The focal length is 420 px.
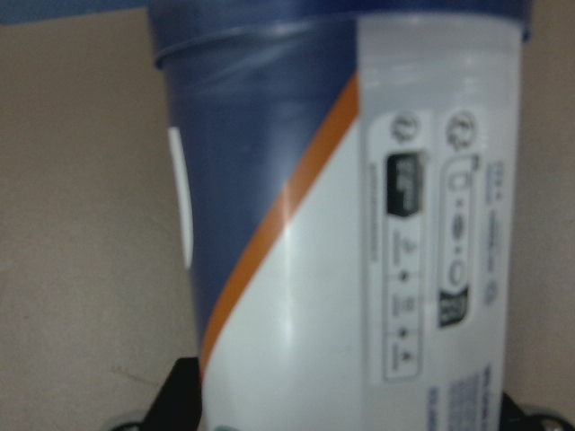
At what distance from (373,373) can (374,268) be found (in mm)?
19

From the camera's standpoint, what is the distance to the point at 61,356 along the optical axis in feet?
0.484

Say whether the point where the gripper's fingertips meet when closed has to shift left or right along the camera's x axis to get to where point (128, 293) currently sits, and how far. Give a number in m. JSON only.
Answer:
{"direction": "left", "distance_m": 0.067}

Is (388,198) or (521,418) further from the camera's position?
(521,418)

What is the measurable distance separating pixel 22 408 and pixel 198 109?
0.146 meters

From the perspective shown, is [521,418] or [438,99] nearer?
[438,99]

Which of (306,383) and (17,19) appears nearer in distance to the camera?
(306,383)

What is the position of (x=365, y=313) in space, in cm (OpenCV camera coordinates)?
(1.3, 1.6, 6.9)

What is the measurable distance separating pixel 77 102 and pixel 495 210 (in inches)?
4.77

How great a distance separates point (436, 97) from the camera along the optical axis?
0.208 feet

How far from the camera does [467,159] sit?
0.218 ft

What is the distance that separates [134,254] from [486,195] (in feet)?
0.364

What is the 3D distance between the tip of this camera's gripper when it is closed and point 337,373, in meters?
0.094

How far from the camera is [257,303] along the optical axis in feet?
0.235

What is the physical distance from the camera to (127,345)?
0.481ft

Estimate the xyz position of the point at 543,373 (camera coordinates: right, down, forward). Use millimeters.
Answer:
(92, 57, 150)

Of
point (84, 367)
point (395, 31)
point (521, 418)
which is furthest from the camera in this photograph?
point (84, 367)

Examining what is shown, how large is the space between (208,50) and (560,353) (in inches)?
6.16

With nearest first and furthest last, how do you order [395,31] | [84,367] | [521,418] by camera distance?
[395,31]
[521,418]
[84,367]

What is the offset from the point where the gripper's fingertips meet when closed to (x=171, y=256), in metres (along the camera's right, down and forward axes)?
(-0.051, -0.045, -0.021)

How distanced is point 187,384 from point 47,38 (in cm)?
11.5

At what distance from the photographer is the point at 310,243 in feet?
0.221

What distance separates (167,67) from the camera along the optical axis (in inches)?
2.96

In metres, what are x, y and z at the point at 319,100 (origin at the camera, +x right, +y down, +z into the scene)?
(0.005, -0.018, 0.063)

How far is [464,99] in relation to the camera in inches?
2.56

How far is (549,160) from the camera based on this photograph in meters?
0.134
